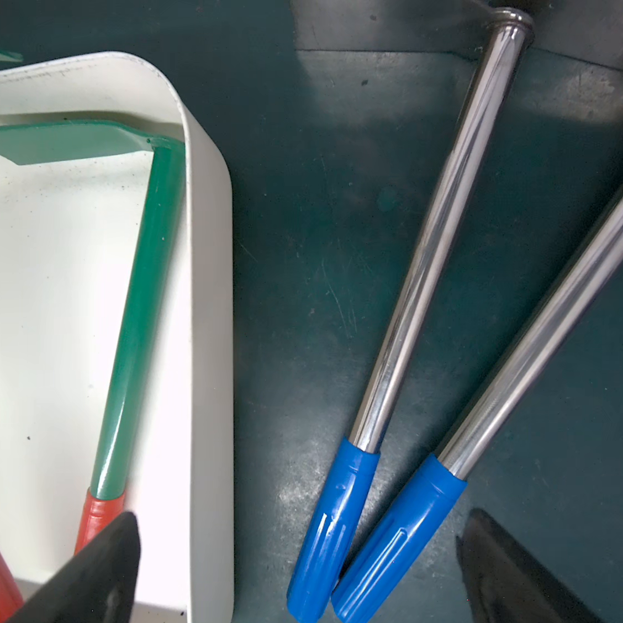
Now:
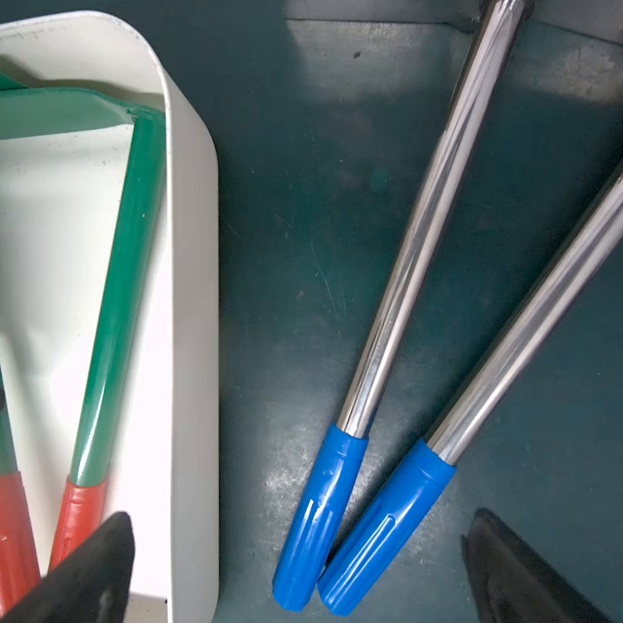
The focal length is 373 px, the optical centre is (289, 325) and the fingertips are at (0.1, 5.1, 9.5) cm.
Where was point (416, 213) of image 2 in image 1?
[424, 233]
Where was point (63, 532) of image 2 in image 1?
[83, 544]
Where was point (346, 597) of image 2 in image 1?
[359, 611]
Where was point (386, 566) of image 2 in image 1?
[399, 579]
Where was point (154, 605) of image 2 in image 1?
[171, 616]
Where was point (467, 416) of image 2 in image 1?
[477, 431]
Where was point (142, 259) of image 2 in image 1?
[161, 280]
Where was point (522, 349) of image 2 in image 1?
[530, 365]
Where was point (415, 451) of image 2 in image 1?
[426, 465]
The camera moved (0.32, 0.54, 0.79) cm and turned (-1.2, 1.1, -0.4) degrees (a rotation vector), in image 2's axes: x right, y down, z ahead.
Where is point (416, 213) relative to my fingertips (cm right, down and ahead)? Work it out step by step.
In image 1: (424, 233)
Lens distortion: small
With the camera's turn undone = (424, 233) rotated by (1.2, -1.1, 0.4) degrees = (417, 226)
Parallax in y = 226 - 213 = 13 px
Pixels from centre = 226 - 325 = -99 px
Depth = (focal length × move down - pixels from centre × move ahead) / parallax = (373 × 0.54 - (-99) × 0.79) / 13 = (201.42 - (-78.21)) / 13 = 279.63 / 13 = 21.5 cm
Right of the camera ≈ 7.4 cm
Down from the camera ≈ -6.1 cm
Offset = (right, down, depth) - fingertips = (7.4, -6.1, 21.5) - (0.1, 5.1, 9.5) = (7.3, -11.2, 12.0) cm
Between the fingers? no
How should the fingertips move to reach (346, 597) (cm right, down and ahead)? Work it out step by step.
In image 1: (359, 611)
Lens distortion: small
With the camera's turn undone = (359, 611) rotated by (1.2, -1.1, 0.4) degrees = (349, 598)
Parallax in x = 349 - 346 = 3 px, too small to triangulate
Depth ≈ 22.7 cm
Right of the camera ≈ 3.5 cm
Down from the camera ≈ 15.5 cm
Offset = (right, down, depth) - fingertips = (3.5, 15.5, 22.7) - (0.1, 5.1, 9.5) = (3.4, 10.4, 13.2) cm
Between the fingers? no
